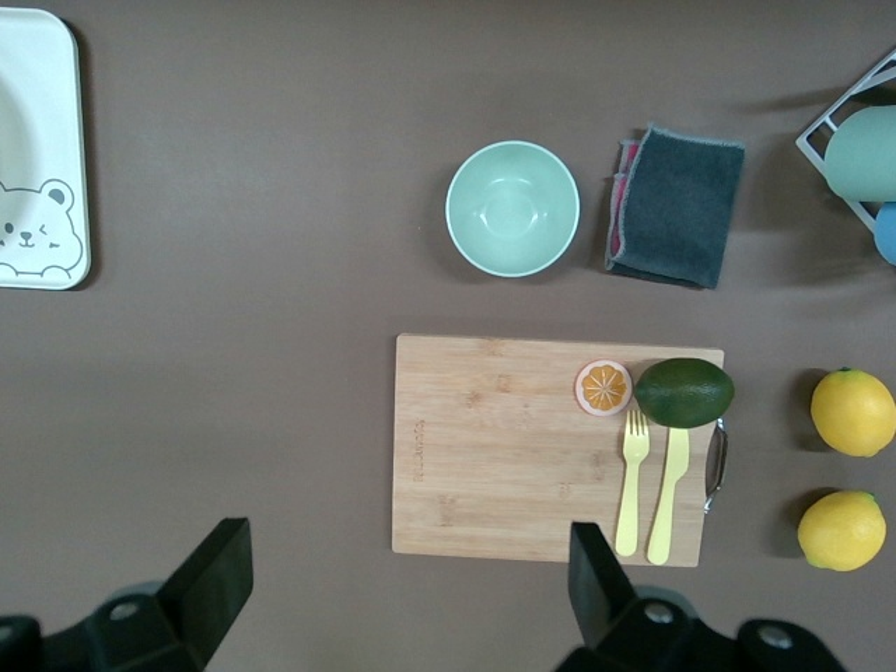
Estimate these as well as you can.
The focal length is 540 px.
1. Sliding the camera sideways to centre the white plate @ (x=45, y=234), which way should it move, left or right?
[A] right
[B] left
[B] left
2. Trimming one side off the image so that the part of the white plate @ (x=45, y=234) is cut out, which side goes, the right or left?
[A] right
[B] left
[B] left
